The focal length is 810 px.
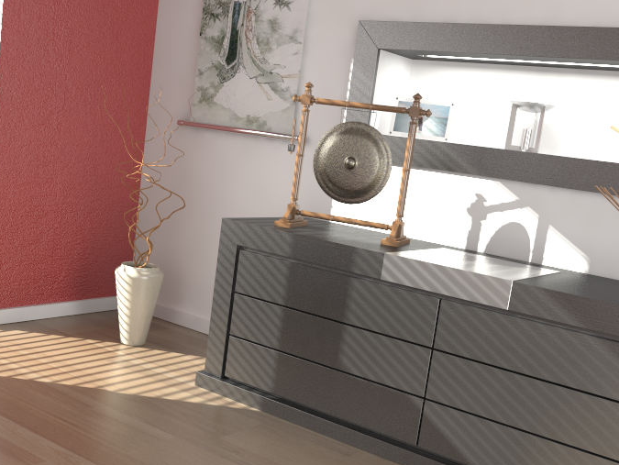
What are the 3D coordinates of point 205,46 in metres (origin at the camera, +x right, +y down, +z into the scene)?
(-0.45, -0.81, 3.55)

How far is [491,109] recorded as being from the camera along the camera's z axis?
3.09 meters

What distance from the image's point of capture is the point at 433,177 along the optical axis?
2.96m

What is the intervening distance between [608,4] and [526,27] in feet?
0.84

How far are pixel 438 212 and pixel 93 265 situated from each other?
5.36 feet

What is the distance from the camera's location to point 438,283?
7.66 ft

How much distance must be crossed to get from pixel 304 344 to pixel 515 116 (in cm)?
110

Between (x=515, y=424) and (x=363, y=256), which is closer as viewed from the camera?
(x=515, y=424)

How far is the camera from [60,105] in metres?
3.38

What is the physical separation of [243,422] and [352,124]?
105 cm

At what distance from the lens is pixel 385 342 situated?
244 cm

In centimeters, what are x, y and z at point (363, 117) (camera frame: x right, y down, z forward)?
(20, -43, 310)

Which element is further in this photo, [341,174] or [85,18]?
[85,18]

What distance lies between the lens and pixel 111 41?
354cm

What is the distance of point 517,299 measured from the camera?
221 centimetres

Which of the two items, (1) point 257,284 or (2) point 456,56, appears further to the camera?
(2) point 456,56

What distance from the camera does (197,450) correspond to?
2.29 meters

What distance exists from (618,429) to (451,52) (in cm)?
143

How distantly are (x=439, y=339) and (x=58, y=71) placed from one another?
1.98 meters

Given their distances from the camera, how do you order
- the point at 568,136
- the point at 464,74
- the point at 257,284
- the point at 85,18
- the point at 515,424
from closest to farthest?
the point at 515,424 → the point at 257,284 → the point at 568,136 → the point at 464,74 → the point at 85,18

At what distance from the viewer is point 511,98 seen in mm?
3050

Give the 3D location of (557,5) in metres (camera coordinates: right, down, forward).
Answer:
(0.80, -0.73, 2.70)

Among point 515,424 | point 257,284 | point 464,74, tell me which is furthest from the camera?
point 464,74
